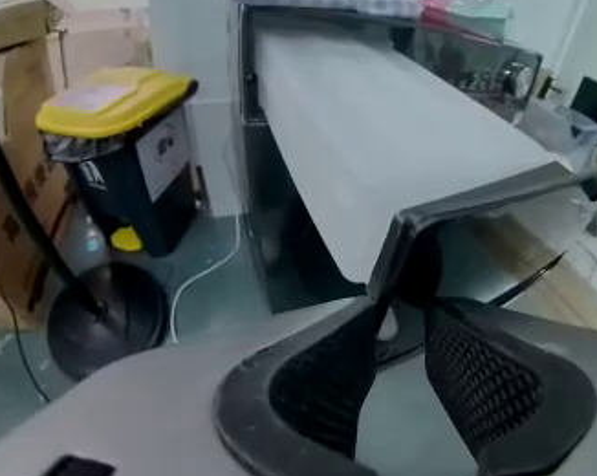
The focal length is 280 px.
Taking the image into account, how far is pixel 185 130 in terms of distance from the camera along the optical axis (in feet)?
3.094

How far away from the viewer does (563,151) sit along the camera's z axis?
1034mm

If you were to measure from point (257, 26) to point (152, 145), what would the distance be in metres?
0.666

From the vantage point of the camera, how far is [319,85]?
0.187 m

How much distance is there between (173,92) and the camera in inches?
30.61

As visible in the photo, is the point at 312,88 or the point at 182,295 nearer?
the point at 312,88

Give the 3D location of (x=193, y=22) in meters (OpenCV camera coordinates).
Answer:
(-0.399, -0.663, 0.763)

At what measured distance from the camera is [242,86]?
0.964 feet

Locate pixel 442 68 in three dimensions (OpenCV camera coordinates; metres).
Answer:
(0.193, -0.237, 0.303)

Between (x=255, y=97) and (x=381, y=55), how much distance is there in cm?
15.6

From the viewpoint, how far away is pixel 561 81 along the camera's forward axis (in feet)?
4.382

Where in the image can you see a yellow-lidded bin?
(130, 154)

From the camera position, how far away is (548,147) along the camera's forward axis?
1.112m

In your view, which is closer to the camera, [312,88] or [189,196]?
[312,88]

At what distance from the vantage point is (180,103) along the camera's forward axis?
804 millimetres

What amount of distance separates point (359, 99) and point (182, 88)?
0.833 meters

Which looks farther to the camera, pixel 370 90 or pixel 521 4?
pixel 521 4

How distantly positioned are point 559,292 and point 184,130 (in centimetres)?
190.8
